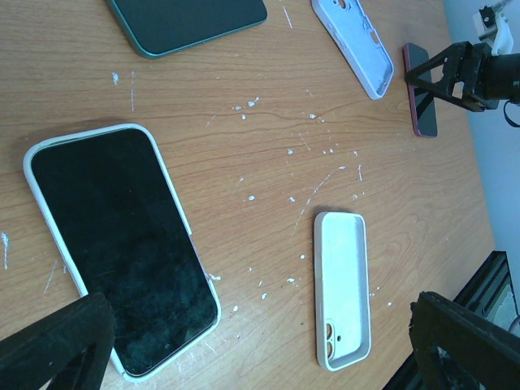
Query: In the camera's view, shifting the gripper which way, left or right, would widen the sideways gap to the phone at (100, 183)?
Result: Right
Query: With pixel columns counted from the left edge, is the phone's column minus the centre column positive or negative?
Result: Negative
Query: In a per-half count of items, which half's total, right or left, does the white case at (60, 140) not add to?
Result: Right
